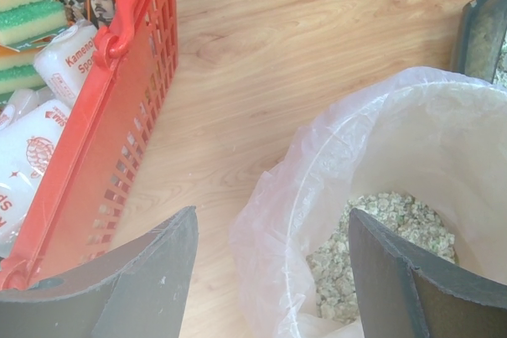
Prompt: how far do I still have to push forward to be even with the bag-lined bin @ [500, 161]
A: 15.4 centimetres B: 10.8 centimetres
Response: B: 10.8 centimetres

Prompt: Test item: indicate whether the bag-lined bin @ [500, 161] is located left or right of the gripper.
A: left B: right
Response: B: right

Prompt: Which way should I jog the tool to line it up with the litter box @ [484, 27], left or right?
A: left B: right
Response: B: right

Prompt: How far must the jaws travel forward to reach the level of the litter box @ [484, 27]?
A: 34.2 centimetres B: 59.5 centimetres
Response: A: 34.2 centimetres

